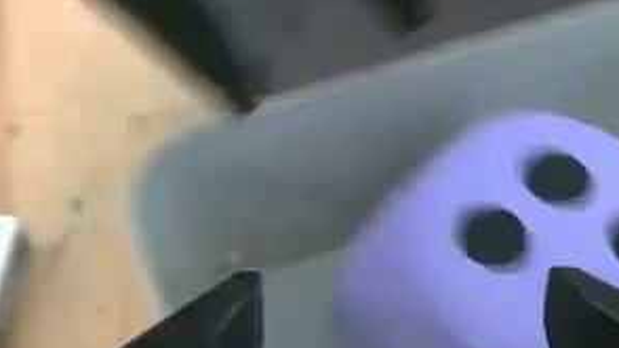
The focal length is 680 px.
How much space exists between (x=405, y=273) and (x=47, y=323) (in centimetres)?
14.4

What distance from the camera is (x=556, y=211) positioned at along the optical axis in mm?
157

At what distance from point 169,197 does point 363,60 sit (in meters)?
0.13

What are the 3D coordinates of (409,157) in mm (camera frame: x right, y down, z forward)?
(32, -5, 215)

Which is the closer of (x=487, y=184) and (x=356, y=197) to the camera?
(x=487, y=184)

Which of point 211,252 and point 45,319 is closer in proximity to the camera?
point 211,252

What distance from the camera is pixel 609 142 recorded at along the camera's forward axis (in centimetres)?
17.0

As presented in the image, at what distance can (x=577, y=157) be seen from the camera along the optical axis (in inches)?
6.57

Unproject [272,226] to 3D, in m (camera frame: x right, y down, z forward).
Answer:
(-0.012, 0.017, 0.221)

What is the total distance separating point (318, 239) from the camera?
0.24 meters

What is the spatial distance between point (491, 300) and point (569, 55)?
105 mm

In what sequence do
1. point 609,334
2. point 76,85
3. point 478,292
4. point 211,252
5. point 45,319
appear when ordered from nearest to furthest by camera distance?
point 609,334
point 478,292
point 211,252
point 45,319
point 76,85

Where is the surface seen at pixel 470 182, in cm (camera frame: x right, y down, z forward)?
(3.8, 0.2, 16.1)

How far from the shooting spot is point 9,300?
0.24 m

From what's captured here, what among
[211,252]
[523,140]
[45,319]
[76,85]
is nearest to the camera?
[523,140]

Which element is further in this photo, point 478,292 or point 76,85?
point 76,85

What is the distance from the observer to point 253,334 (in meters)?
0.10

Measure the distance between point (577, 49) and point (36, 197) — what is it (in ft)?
0.67

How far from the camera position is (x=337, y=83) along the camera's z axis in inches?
7.33

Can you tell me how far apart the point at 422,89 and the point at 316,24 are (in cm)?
8.0

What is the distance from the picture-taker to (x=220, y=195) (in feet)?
0.65

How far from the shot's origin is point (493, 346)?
5.34 inches

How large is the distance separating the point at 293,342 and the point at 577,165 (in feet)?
0.38
